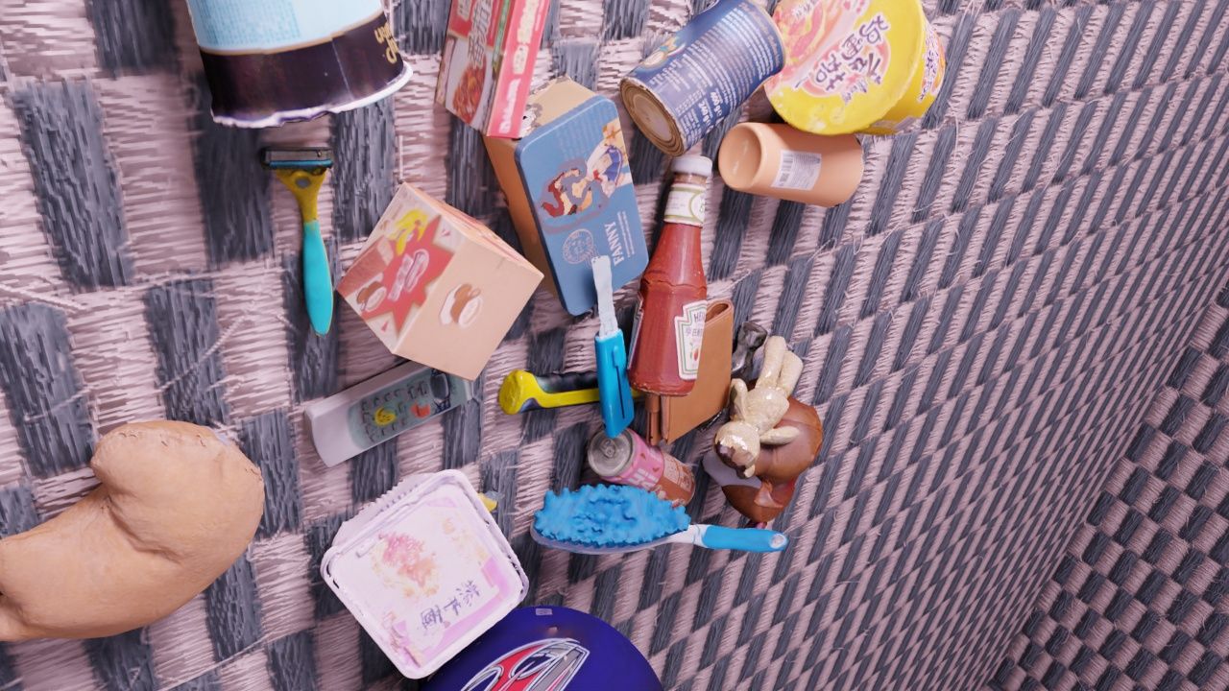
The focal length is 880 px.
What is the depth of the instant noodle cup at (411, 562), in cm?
76.9
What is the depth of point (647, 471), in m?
0.905
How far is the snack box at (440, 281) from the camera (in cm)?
61.4
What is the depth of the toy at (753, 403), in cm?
91.7
